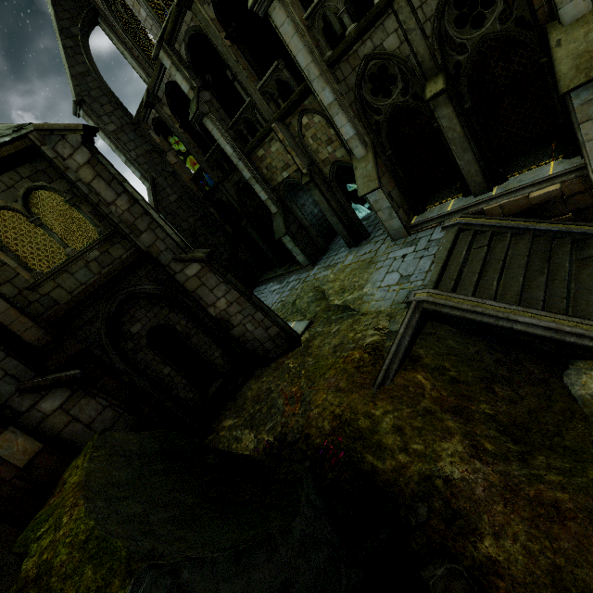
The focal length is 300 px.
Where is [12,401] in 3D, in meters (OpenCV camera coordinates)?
(-5.20, 1.93, 5.43)

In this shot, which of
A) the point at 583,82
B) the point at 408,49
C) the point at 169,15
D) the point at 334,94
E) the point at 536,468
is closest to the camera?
the point at 536,468

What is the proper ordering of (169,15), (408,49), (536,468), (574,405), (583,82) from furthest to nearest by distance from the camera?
1. (169,15)
2. (408,49)
3. (583,82)
4. (574,405)
5. (536,468)

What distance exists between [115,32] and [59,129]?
16.0 metres

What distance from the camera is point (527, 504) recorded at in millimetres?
4605

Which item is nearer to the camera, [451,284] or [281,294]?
[451,284]

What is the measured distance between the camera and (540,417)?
6.05 m

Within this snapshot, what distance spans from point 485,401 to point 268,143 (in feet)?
42.5

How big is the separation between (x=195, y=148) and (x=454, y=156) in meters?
13.3

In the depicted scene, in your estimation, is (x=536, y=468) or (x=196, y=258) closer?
(x=536, y=468)

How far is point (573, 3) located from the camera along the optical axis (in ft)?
20.8

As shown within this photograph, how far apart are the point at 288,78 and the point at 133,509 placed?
13.3 meters

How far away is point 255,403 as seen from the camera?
8.88 metres

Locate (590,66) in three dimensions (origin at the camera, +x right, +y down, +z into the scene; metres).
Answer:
(6.32, -4.94, 6.37)

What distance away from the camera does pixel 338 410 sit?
6562mm

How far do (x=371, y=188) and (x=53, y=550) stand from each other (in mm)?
11570

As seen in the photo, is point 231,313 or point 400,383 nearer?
point 400,383

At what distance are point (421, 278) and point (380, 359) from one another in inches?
127

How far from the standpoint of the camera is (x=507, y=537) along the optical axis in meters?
4.40

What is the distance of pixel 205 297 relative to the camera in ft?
30.1

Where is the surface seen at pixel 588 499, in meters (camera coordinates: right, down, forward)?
(4.45, 3.10, 4.52)

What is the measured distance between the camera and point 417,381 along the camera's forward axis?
269 inches

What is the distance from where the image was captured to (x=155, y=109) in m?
15.9
